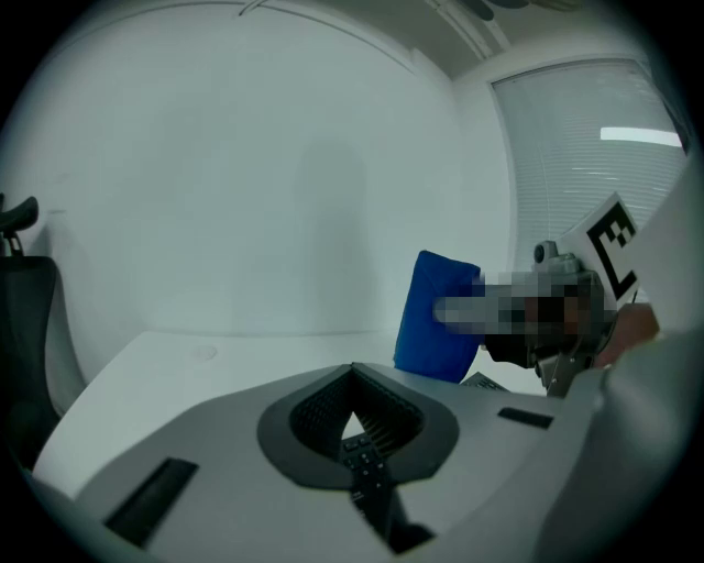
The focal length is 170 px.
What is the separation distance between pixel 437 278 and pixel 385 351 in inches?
15.54

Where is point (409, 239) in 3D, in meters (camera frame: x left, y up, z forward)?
(-0.215, 0.162, 0.600)

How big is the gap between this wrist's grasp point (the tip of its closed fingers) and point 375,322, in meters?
0.485

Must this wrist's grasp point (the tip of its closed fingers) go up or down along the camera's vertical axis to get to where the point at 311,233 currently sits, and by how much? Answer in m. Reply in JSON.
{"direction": "up", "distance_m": 0.185}

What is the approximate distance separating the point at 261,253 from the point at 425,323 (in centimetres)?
39.8

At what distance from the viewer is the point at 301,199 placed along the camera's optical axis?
407 mm

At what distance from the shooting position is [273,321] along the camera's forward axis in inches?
16.57

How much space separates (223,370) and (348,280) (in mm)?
394

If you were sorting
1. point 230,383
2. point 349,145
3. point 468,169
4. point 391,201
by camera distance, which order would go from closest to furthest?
point 230,383
point 349,145
point 391,201
point 468,169

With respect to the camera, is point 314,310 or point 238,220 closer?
point 238,220

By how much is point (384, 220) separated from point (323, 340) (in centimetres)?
43.4

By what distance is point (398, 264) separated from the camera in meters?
0.592

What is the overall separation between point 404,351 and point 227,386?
315 mm

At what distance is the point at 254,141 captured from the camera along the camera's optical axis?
31.1cm

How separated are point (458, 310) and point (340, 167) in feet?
1.637

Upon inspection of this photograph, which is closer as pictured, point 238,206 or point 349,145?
point 238,206

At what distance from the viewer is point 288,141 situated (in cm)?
35.3

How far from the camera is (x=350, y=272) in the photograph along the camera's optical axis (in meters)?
0.510

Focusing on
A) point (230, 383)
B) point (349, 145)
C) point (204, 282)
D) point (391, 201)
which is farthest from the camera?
point (391, 201)

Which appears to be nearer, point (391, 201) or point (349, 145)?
point (349, 145)

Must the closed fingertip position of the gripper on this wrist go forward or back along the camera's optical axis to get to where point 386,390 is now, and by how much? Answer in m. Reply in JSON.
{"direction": "back", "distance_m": 0.040}

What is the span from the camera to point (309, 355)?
389mm

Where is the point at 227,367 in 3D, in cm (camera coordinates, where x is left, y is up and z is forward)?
(26.0, -17.9, 27.3)

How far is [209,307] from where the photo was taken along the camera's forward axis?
336 mm

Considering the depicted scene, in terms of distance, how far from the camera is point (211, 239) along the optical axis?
31.9 centimetres

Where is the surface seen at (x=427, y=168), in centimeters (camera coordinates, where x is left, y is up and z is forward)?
(-31.5, 48.1, 59.1)

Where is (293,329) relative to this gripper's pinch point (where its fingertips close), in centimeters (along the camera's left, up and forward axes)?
(17.9, -8.3, 34.0)
